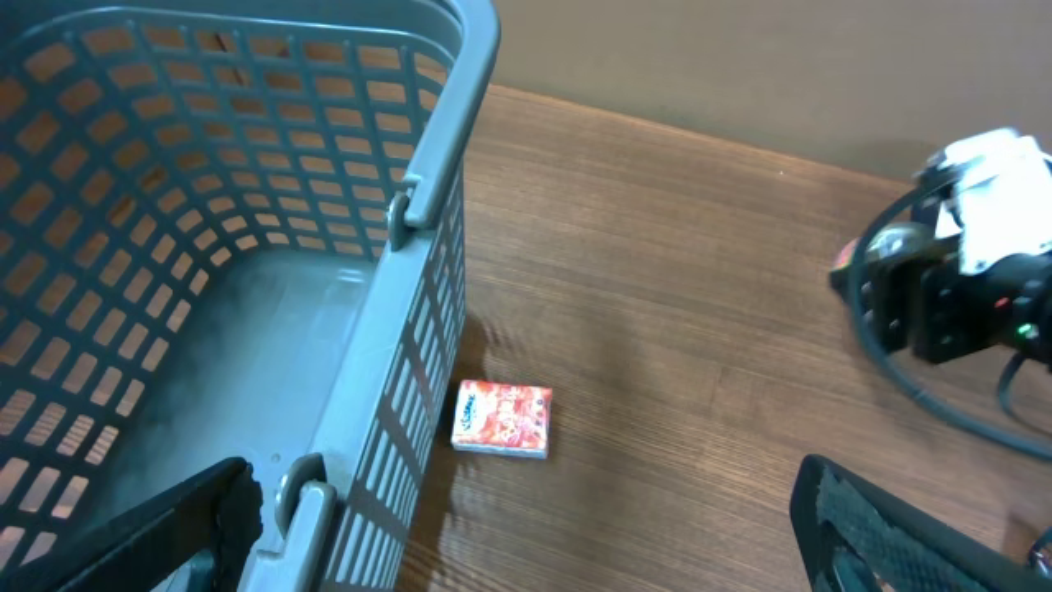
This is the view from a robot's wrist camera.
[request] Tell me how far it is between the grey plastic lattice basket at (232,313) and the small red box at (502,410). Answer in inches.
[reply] 9.8 in
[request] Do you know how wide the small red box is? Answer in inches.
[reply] 2.8 in
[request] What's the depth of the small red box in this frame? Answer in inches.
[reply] 16.2 in
